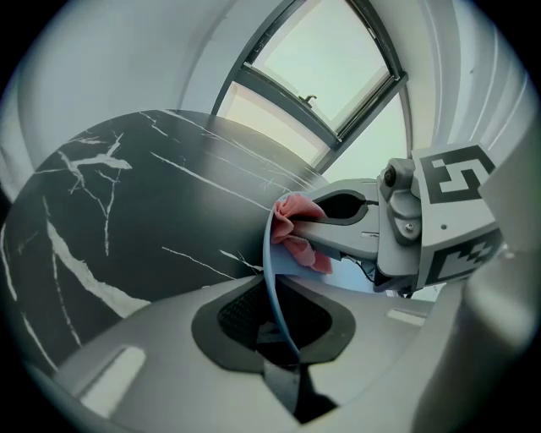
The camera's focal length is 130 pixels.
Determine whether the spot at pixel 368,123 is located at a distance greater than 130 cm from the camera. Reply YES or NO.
NO
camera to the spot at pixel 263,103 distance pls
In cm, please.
58.0 cm
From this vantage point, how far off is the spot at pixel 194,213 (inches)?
4.5 in
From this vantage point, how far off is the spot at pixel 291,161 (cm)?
40.7 cm
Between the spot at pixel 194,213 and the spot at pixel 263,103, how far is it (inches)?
30.5 in
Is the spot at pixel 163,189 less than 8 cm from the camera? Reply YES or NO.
NO
